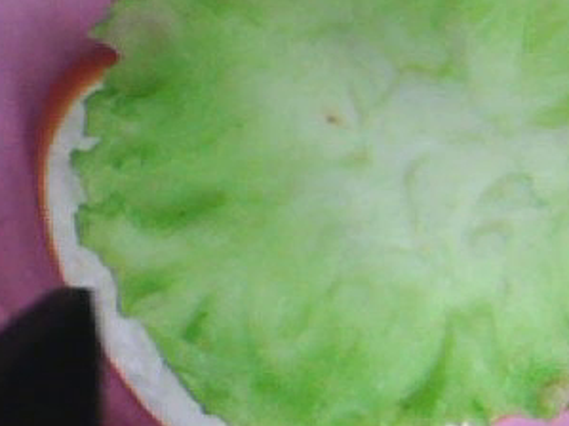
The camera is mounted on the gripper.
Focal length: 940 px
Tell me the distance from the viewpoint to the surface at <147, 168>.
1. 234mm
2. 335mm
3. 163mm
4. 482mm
3. 163mm
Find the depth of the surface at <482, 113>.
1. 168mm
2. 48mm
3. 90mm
1. 168mm
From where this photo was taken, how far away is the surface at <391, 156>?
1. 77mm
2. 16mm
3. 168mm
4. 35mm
3. 168mm
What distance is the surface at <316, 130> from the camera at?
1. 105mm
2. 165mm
2. 165mm
